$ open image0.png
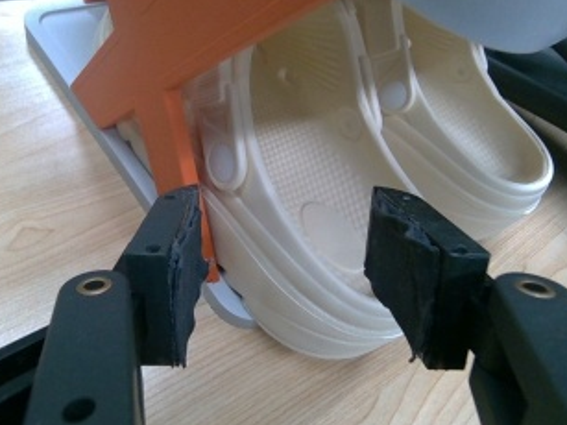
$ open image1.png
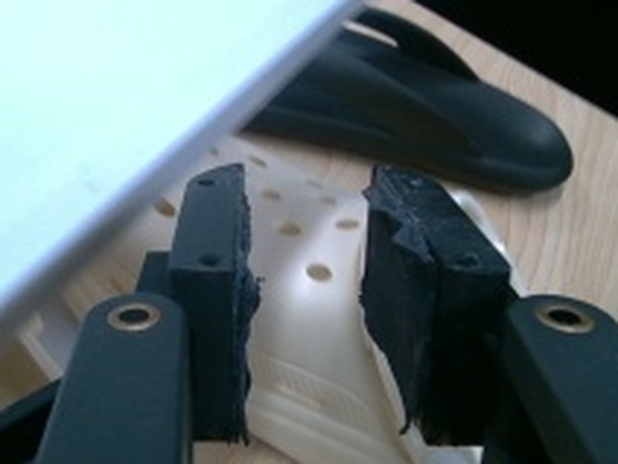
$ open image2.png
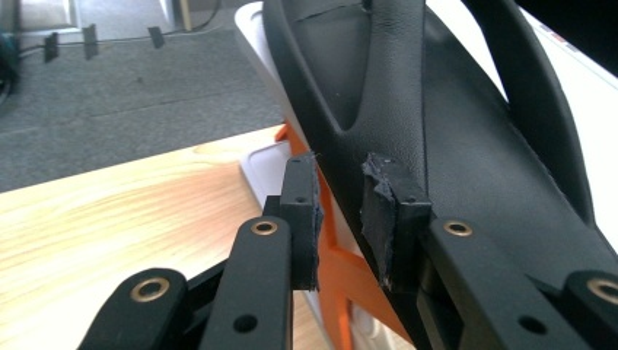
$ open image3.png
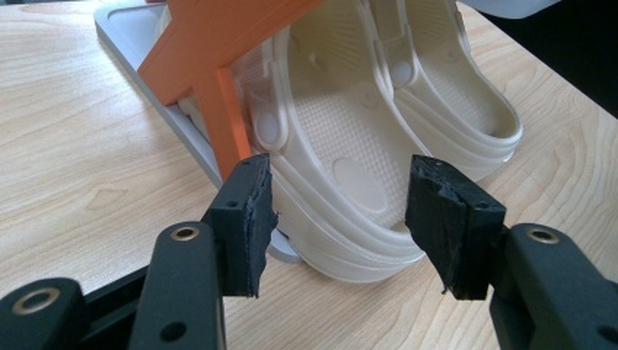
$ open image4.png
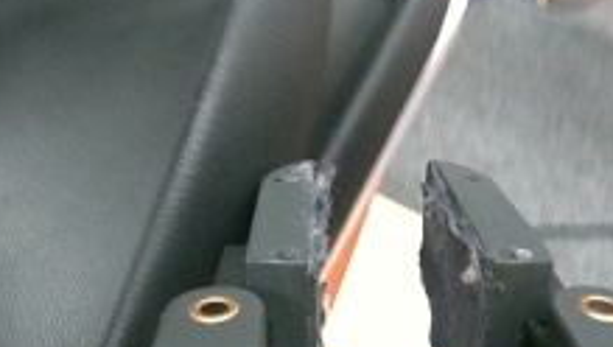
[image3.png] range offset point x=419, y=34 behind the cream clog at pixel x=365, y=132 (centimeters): 6.5
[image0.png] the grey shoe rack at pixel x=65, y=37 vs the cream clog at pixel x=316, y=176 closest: cream clog
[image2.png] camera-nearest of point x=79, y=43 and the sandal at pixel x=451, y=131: sandal at pixel x=451, y=131
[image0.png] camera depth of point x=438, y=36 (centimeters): 26.5
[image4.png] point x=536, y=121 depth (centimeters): 123.0
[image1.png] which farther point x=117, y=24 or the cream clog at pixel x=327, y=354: cream clog at pixel x=327, y=354
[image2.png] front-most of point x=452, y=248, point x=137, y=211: point x=452, y=248
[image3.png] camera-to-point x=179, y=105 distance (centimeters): 21.1
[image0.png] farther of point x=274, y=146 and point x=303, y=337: point x=274, y=146
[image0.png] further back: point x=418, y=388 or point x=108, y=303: point x=418, y=388
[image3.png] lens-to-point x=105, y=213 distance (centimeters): 17.5
